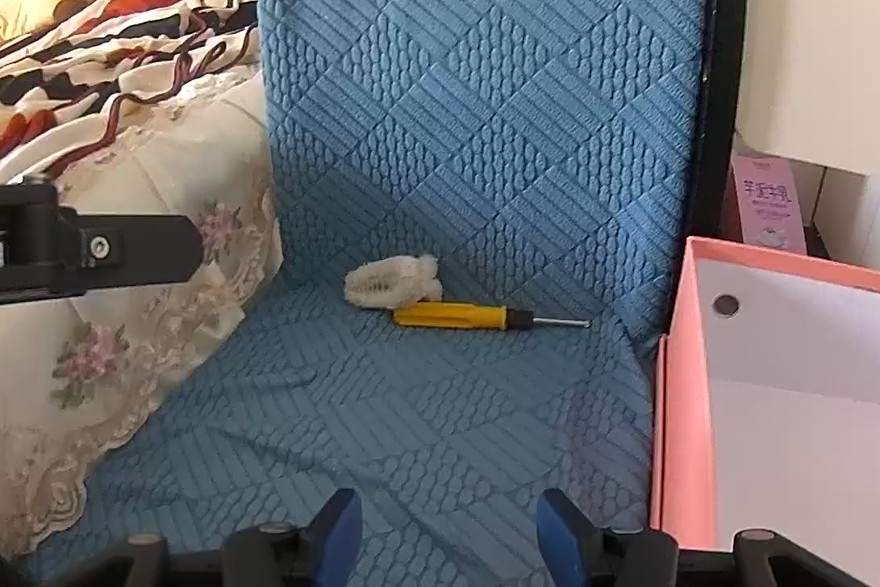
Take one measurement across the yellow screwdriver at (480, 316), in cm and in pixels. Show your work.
Actual size ≈ 15.3 cm
Opposite edges: (393, 312), (588, 321)
Size in pixels = √((588 − 393)² + (321 − 312)²) = 195 px
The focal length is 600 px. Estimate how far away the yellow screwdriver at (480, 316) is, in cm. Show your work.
Depth = focal length × actual size / size in pixels = 600 × 15.3 / 195 = 47.1 cm
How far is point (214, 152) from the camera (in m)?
0.443
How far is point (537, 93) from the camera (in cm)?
38.1
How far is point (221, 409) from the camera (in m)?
0.409
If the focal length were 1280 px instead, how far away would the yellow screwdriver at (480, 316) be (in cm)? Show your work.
Depth = focal length × actual size / size in pixels = 1280 × 15.3 / 195 = 100.4 cm
